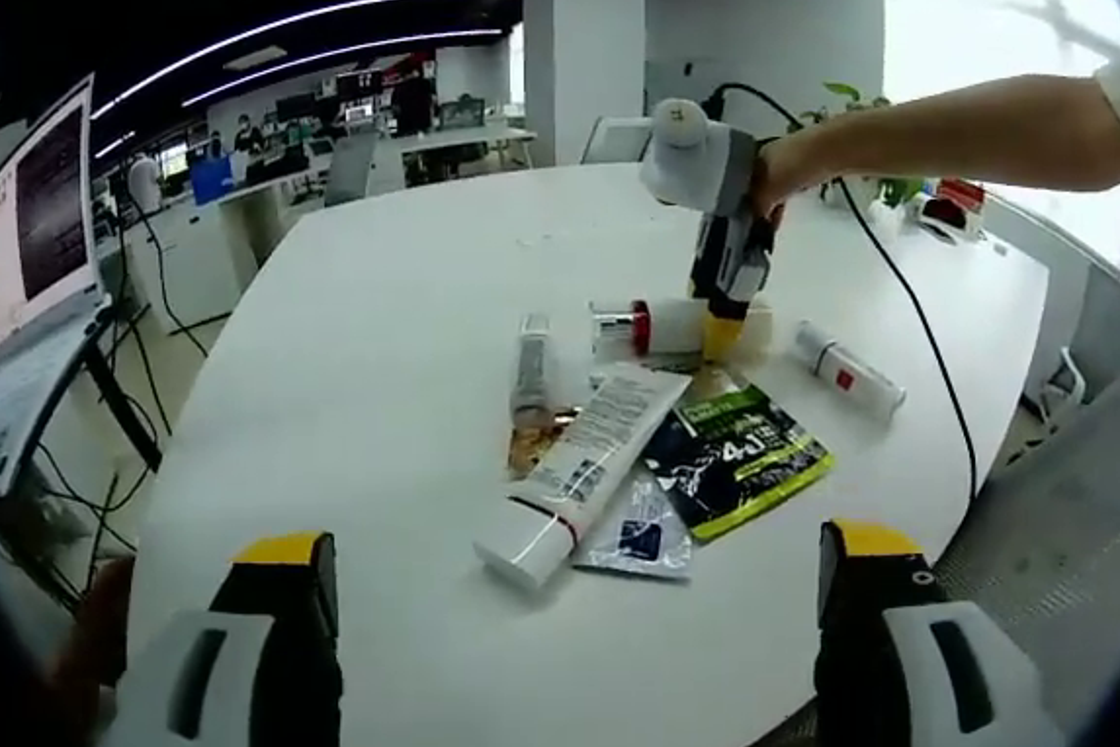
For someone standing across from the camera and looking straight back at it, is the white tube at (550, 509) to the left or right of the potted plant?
right

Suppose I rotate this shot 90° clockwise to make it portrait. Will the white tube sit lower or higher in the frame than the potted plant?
higher

